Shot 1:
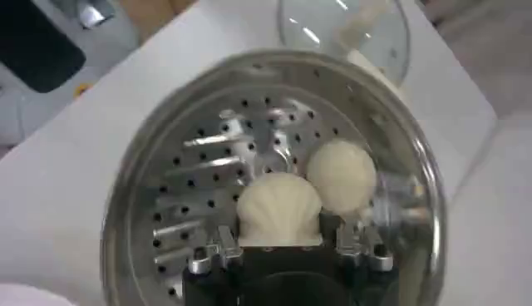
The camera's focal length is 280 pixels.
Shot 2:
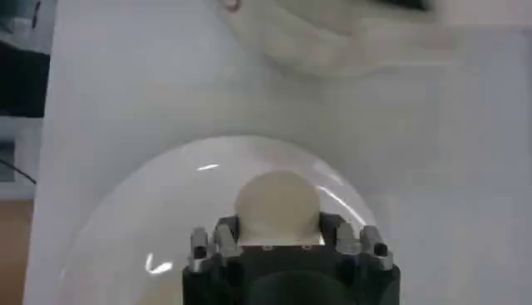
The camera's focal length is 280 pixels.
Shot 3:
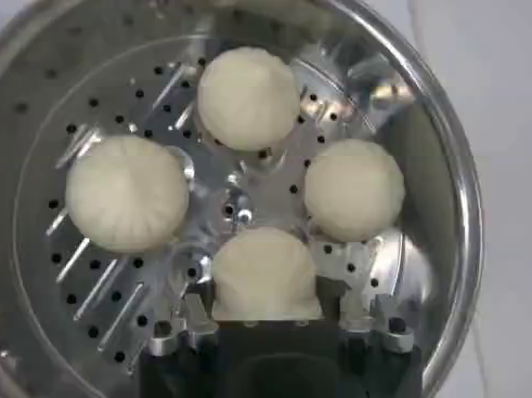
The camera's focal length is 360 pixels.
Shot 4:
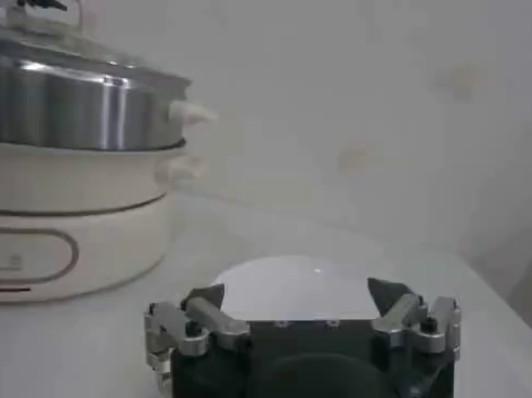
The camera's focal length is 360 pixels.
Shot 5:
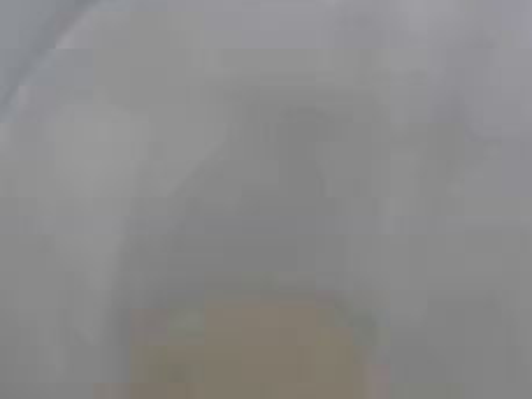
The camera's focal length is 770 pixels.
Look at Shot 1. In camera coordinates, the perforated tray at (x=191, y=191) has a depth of 0.254 metres.
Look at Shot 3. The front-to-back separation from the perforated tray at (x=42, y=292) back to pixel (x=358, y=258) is 0.054 metres.
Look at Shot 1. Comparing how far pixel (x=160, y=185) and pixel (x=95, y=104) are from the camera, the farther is pixel (x=95, y=104).
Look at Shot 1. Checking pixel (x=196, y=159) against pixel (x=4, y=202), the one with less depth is pixel (x=196, y=159).
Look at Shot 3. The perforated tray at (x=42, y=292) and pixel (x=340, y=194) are 0.197 metres apart.
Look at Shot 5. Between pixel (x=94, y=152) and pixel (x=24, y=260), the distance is 0.040 metres.
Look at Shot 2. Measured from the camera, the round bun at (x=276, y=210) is 0.176 metres away.
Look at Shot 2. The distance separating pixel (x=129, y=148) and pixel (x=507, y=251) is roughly 0.461 metres.
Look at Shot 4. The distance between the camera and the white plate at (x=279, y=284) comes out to 0.428 metres.
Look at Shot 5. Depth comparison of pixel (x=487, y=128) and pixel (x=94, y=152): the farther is pixel (x=487, y=128).
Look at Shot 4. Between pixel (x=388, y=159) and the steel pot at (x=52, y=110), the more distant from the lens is pixel (x=388, y=159).
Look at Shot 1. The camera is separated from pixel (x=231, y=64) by 0.206 metres.
